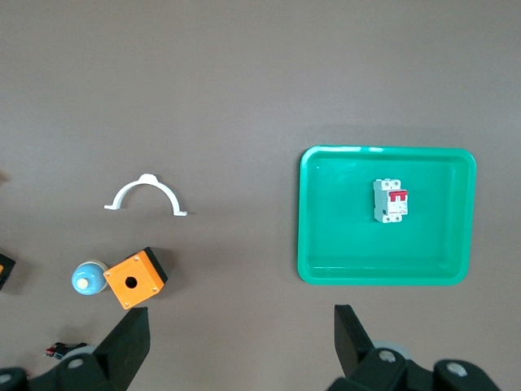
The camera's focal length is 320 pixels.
With pixel x increasing to the right, is the breaker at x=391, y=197's x-coordinate minus the image centre's x positive or negative?
positive
Which item needs only a narrow doorway for the arm to carry it through, the breaker or the green tray at x=346, y=248?
the breaker
If the breaker were set centered on the green tray at x=346, y=248, would some of the green tray at x=346, y=248 still show around it when seen from above?
yes
The breaker should sit in the middle of the final image. Trimming is not allowed, only adding canvas: which side, right or left?
right
If this photo were printed as a transparency, would the green tray at x=346, y=248 appear on the left or right when viewed face-up?
right
